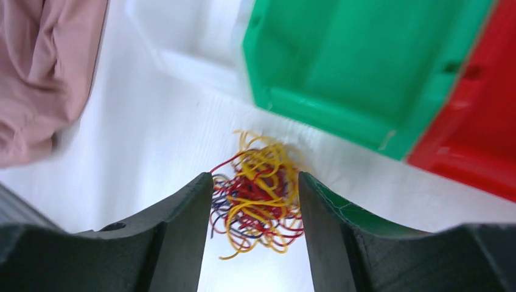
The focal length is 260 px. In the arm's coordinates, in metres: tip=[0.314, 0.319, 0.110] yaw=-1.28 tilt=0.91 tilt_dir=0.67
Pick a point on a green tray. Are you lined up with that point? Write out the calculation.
Green tray: pixel (355, 61)
Going straight down, the gripper lands at: (303, 158)
Offset right in the image ≈ 0.044 m
Offset up in the image ≈ 0.083 m
Image right, in the arm's axes = (cos(yaw), sin(yaw)) = (cos(-1.28), sin(-1.28)) = (0.287, -0.958)
Image up, in the arm's axes = (-sin(yaw), cos(yaw)) = (0.958, 0.287)
Move = offset right × image right + offset up × image up = 0.044 × (0.287, -0.958) + 0.083 × (0.958, 0.287) = (0.092, -0.018) m
Goal = tip + move = (0.314, 0.319) + (0.092, -0.018) = (0.406, 0.301) m
Distance to move = √(0.092² + (-0.018)²) = 0.094 m
Lined up (within 0.02 m)? 0.094 ≥ 0.02, so no
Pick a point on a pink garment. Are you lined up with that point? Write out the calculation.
Pink garment: pixel (50, 28)
Going straight down, the gripper lands at: (303, 158)
Offset right in the image ≈ -0.333 m
Offset up in the image ≈ 0.160 m
Image right, in the arm's axes = (cos(yaw), sin(yaw)) = (cos(-1.28), sin(-1.28)) = (0.287, -0.958)
Image up, in the arm's axes = (-sin(yaw), cos(yaw)) = (0.958, 0.287)
Move = offset right × image right + offset up × image up = -0.333 × (0.287, -0.958) + 0.160 × (0.958, 0.287) = (0.058, 0.365) m
Goal = tip + move = (0.314, 0.319) + (0.058, 0.365) = (0.372, 0.684) m
Distance to move = √(0.058² + 0.365²) = 0.370 m
Lined up (within 0.02 m)? 0.370 ≥ 0.02, so no
